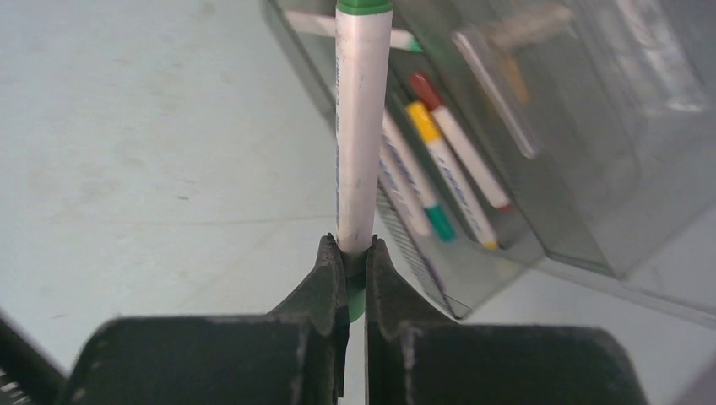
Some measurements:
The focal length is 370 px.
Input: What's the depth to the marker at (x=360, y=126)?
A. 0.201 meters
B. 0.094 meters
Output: B
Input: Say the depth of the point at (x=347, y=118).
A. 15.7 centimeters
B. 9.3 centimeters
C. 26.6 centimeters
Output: B
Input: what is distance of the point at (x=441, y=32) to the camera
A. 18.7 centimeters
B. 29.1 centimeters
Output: A
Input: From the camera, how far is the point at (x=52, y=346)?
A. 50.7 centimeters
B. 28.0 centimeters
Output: B
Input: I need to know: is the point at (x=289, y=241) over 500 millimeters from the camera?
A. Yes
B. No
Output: B
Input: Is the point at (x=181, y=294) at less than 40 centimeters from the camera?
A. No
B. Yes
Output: B
